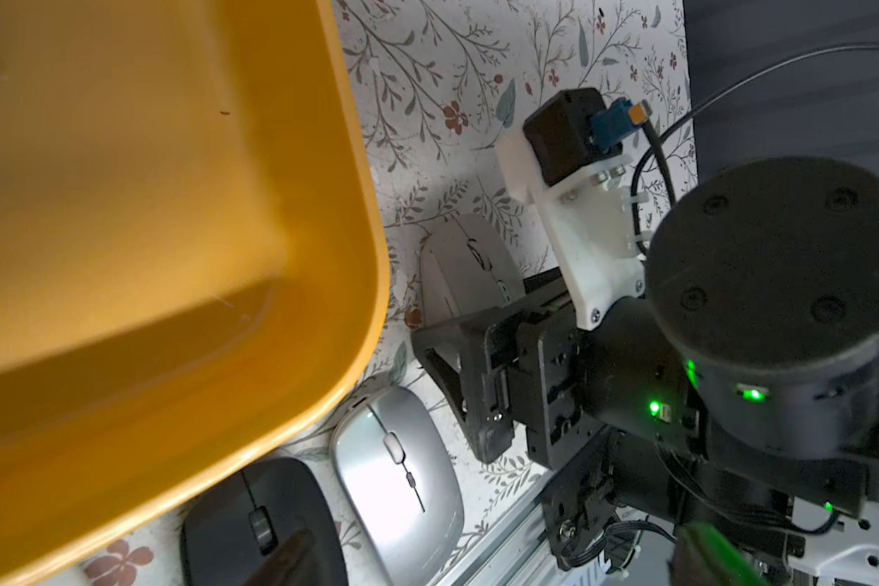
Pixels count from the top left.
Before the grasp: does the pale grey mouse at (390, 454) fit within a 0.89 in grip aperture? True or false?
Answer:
False.
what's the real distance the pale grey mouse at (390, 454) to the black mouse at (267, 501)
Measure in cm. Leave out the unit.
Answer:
5.8
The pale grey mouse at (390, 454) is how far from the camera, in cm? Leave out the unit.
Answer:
23.2
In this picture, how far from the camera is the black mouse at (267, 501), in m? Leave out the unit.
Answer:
0.191
